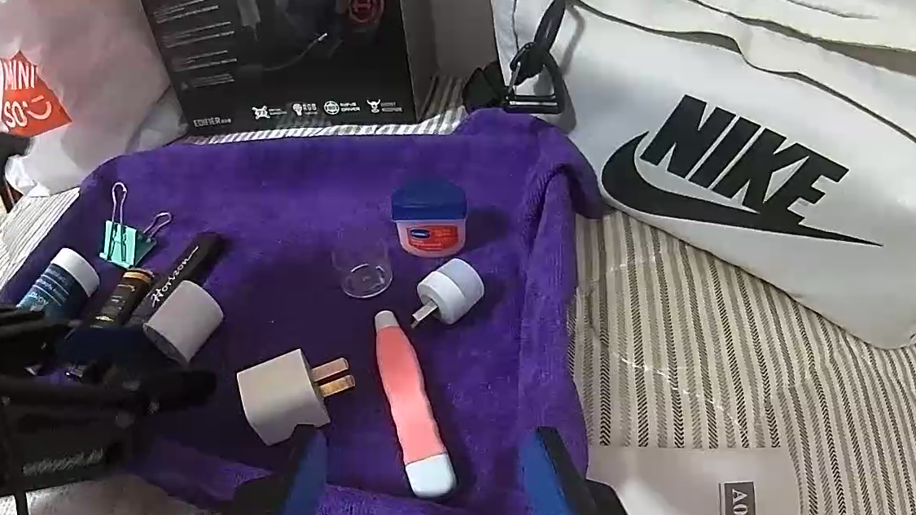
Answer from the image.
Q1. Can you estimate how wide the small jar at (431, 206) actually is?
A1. 3.5 cm, roughly.

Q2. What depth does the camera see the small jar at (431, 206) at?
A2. 23.2 cm or so.

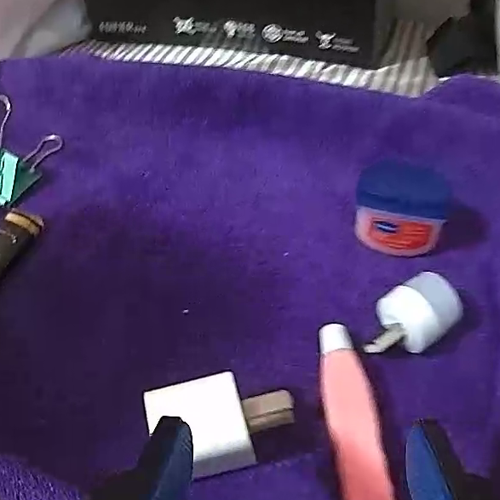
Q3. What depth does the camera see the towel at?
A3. 22.1 cm or so.

